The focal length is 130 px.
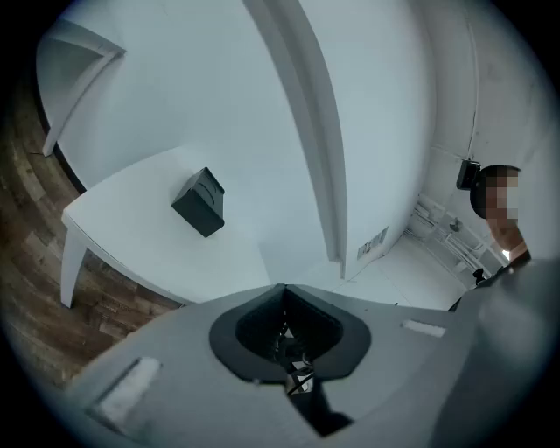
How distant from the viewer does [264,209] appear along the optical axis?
0.802 metres

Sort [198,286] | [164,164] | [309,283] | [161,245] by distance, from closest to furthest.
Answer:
[161,245] → [198,286] → [164,164] → [309,283]

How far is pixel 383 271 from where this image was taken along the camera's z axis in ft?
5.583

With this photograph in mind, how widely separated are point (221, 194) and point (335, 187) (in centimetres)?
70.5

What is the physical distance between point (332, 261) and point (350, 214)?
81.0cm

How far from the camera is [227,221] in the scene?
2.068 feet

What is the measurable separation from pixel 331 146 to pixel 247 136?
44.9 cm

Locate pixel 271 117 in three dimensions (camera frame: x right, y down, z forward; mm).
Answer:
(-44, -493, 526)

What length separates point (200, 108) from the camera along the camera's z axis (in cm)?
40.4

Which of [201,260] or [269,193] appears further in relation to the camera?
[269,193]

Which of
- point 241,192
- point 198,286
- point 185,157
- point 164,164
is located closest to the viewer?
point 198,286

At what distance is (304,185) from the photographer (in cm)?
80.5

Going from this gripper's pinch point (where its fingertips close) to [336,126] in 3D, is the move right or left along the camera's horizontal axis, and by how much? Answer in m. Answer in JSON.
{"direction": "right", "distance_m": 0.259}

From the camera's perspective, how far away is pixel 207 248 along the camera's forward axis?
1.178ft

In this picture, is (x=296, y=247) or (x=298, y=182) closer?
(x=298, y=182)

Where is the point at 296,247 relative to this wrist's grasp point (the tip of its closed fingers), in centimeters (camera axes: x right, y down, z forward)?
(12.1, 16.0, 100.3)

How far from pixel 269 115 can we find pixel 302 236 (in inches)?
33.66

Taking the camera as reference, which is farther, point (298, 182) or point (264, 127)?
point (298, 182)

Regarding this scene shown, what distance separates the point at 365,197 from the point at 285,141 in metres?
0.684

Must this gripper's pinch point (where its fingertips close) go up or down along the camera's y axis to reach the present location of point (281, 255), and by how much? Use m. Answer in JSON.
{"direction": "down", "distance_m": 0.226}

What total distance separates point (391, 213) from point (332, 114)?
128.4cm

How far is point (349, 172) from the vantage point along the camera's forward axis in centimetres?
68.3

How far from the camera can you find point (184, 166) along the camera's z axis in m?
0.426

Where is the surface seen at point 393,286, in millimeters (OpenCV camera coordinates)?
(1683, 967, 1514)

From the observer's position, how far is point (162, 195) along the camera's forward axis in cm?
26.1

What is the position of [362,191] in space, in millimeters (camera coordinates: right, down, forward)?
(564, -216, 818)

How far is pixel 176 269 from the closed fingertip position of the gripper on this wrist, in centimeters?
24.6
